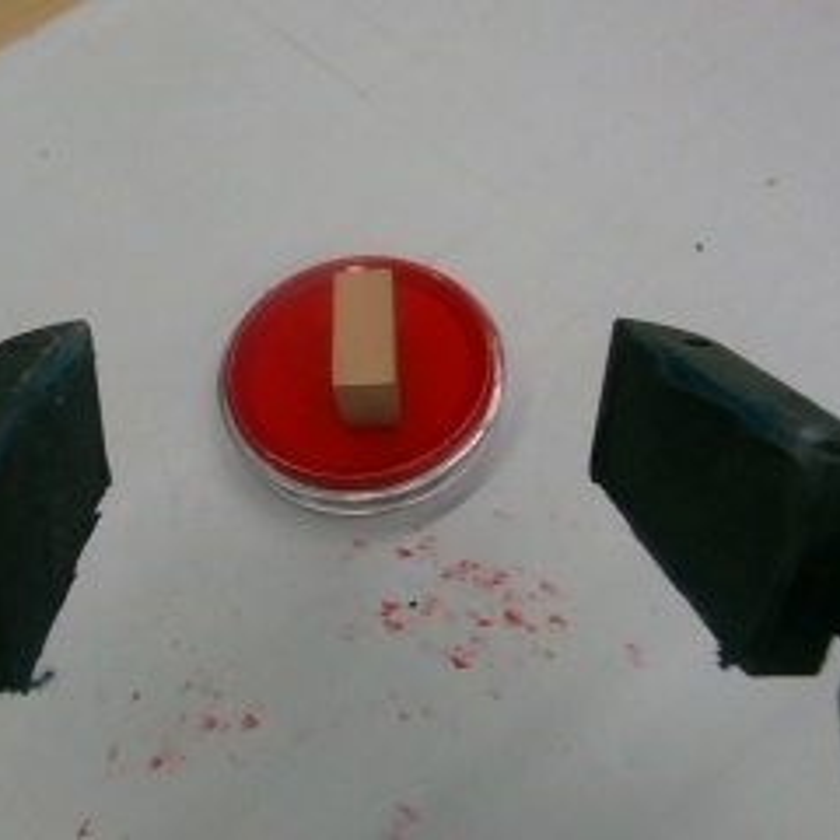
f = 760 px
distance from camera to the wooden block ... 19 centimetres
distance from camera to the round red ink dish ... 20 centimetres
the wooden block tip-to-tip length ... 4 centimetres
dist the wooden block at x=365, y=344 to the round red ink dish at x=344, y=470 ... 3 centimetres
